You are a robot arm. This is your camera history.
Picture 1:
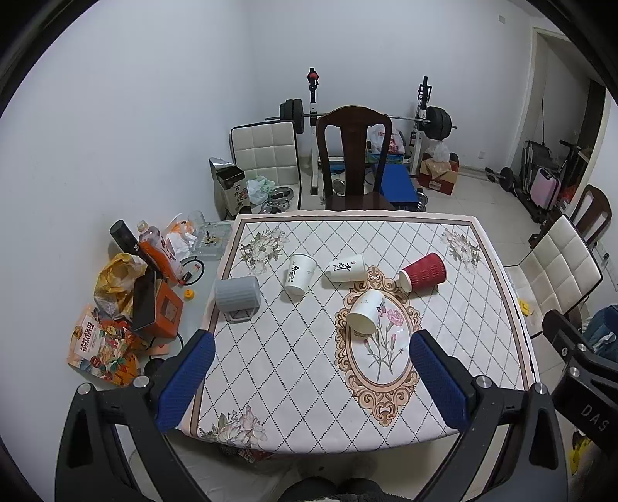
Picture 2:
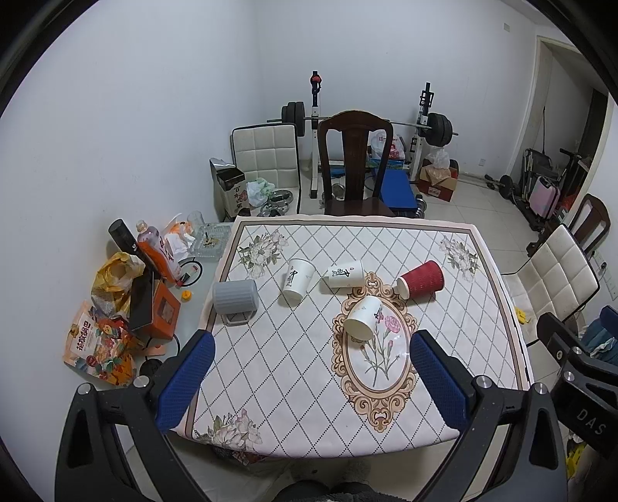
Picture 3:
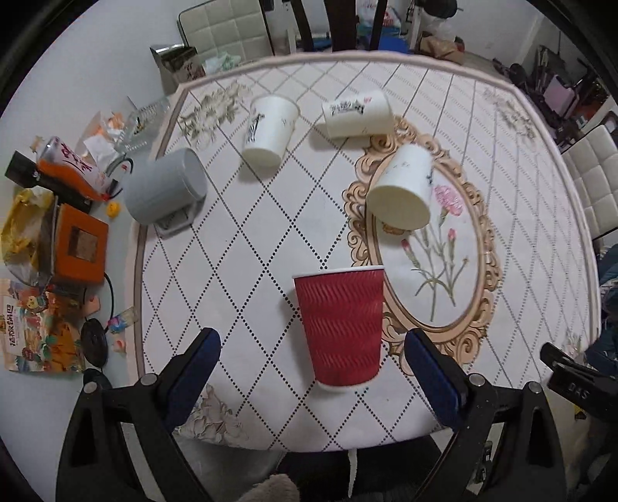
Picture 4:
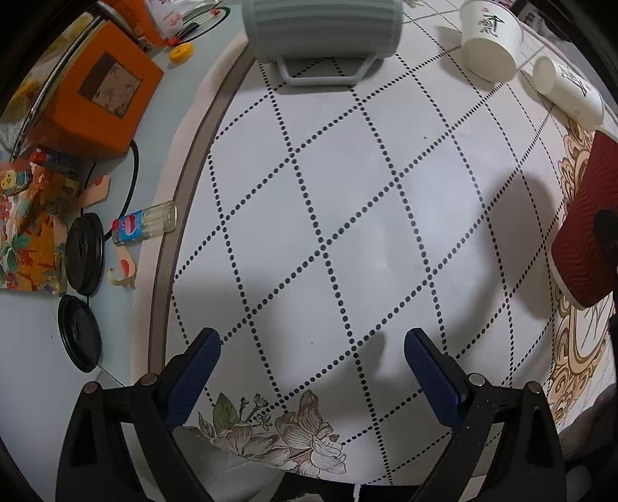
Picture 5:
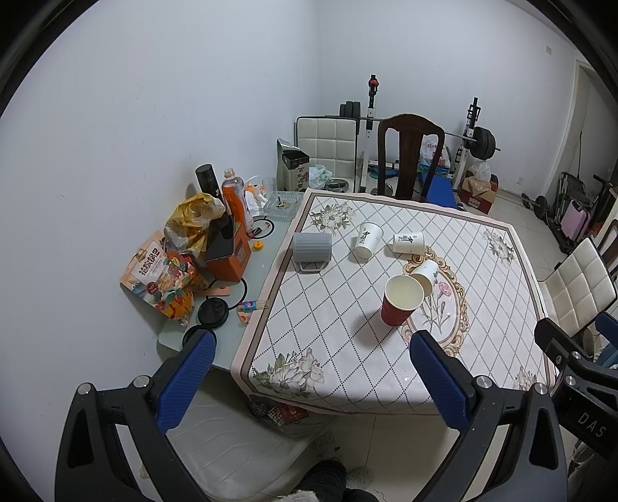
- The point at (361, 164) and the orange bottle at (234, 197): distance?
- Around 83.8 in.
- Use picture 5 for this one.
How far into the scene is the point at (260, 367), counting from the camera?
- Around 19.0 in.
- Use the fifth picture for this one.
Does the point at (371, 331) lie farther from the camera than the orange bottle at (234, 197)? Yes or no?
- No.
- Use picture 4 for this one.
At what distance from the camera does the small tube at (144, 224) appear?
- Around 6.0 in.
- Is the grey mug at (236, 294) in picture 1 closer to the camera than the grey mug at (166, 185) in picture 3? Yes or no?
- No.
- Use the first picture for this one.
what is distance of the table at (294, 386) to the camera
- Around 18.3 in.
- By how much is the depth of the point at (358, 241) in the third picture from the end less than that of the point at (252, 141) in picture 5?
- 25.8 in.
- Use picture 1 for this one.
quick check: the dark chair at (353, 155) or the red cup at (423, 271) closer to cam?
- The red cup.
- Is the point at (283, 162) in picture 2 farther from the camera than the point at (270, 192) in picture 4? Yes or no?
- Yes.
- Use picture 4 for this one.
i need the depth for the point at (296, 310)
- Around 5.6 in.
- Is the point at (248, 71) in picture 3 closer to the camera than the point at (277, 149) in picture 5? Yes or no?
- Yes.
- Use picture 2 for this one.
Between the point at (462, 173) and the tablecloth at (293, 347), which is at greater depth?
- The point at (462, 173).
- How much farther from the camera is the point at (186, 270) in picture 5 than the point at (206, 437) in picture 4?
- 16.8 in.
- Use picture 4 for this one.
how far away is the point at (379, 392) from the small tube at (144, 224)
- Around 8.3 in.
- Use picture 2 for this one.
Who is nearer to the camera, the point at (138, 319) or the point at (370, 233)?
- The point at (138, 319).
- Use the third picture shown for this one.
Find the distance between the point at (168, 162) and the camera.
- Around 9.5 in.
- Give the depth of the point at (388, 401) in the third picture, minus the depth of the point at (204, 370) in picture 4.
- 5.7 in.
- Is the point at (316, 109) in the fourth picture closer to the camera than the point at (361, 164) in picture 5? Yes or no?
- Yes.
